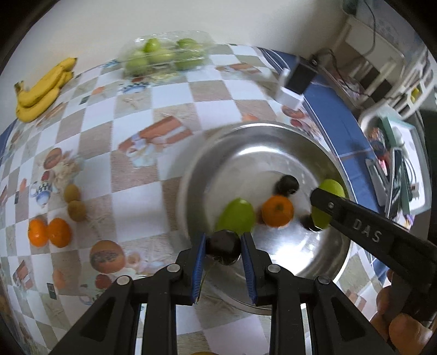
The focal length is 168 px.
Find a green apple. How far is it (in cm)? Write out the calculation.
Position in the image: (236, 217)
Endpoints: (222, 211), (252, 227)
Size in pixels = √((252 − 222)² + (227 − 211)²) = 34 px
True size ≈ 3.5 cm
Depth = focal length × true size / size in pixels = 168 × 3.5 / 34 = 17.3 cm
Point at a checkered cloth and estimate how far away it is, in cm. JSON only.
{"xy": [136, 115], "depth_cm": 21.5}
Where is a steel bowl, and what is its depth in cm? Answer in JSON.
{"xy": [207, 152], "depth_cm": 18.1}
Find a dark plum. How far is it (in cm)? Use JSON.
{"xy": [223, 250], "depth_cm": 11.8}
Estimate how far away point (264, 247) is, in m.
0.188
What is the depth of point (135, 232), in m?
0.170
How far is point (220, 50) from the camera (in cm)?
31.3
